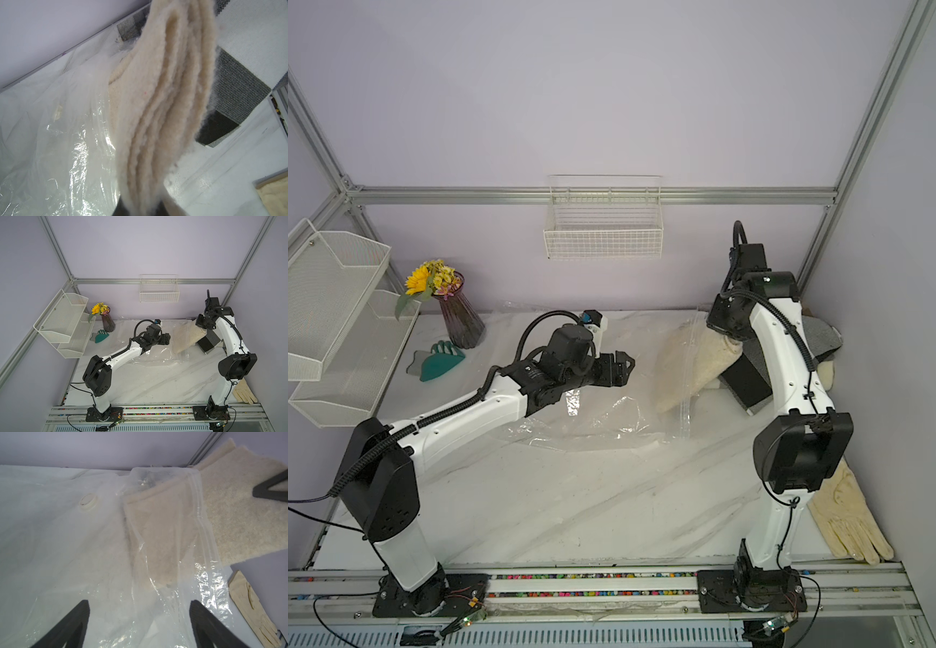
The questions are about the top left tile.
The real-world distance between the point at (58,80) and the point at (2,90) is approximately 25 centimetres.
The 3D distance between the point at (161,202) and the point at (268,183) comes to 37 centimetres.
From where the picture was taken, the point at (84,199) is about 34 centimetres away.
Looking at the point at (268,183) and the point at (161,202), the one further back is the point at (268,183).
The estimated distance from the point at (228,154) to the point at (270,148) is 9 centimetres.
